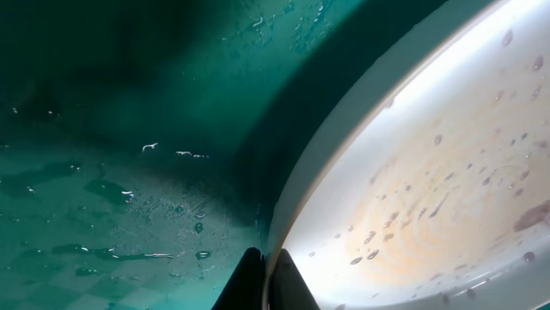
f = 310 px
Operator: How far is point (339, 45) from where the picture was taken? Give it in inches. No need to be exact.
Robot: It's about 3 in away.
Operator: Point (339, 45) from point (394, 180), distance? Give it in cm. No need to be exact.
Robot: Estimated: 5 cm.
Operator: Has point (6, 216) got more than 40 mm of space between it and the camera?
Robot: yes
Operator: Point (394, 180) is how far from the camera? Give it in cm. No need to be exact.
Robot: Its depth is about 10 cm.
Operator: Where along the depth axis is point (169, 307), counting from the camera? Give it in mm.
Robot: I'd estimate 123 mm.
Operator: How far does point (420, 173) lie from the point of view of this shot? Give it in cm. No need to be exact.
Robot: Roughly 10 cm from the viewpoint.
